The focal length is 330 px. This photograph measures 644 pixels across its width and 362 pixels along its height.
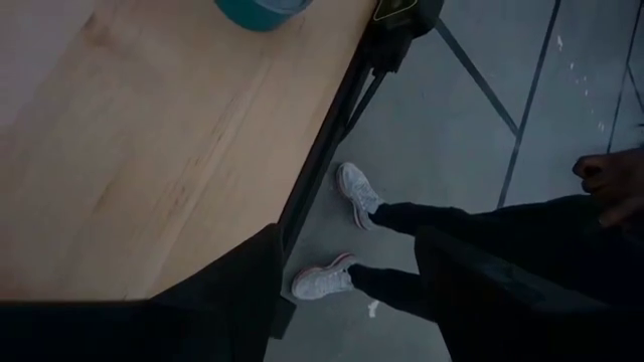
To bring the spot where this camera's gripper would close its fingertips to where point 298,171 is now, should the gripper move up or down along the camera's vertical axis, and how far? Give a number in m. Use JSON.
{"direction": "up", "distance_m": 0.029}

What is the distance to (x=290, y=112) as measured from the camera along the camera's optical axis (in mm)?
241

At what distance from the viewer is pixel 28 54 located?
0.506 feet

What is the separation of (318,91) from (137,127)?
131 millimetres

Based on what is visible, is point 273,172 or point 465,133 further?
point 465,133

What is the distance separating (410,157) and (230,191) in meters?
1.446

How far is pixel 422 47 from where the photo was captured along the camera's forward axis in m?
1.608

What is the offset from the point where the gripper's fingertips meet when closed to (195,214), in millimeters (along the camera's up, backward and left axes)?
(0, -94, 91)

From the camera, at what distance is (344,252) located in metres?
1.346

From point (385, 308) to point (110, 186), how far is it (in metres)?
1.523

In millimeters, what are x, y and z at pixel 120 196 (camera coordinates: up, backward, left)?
(-7, -179, 113)

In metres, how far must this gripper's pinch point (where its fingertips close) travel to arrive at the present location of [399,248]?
1.502

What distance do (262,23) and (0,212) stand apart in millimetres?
173

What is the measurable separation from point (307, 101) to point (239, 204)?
0.308ft

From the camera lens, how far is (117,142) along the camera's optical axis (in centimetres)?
17.7

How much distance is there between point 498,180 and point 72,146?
7.511 ft

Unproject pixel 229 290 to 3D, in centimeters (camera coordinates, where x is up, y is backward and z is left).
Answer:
(-2.0, -6.2, 1.8)

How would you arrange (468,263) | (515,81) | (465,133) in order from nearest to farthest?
(468,263)
(465,133)
(515,81)

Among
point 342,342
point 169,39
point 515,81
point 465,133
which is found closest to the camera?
point 169,39

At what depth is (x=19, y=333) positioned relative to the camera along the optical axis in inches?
1.38

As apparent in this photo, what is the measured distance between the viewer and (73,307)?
0.112 feet

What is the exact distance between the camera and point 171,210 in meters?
0.195

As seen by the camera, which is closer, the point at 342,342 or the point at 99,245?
the point at 99,245

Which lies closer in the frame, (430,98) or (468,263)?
(468,263)

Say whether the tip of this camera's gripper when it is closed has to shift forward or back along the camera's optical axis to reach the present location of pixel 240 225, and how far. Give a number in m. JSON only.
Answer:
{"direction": "forward", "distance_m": 0.112}

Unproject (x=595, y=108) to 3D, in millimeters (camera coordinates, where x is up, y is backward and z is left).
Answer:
(695, -2931, -2465)

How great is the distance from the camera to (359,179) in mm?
1301
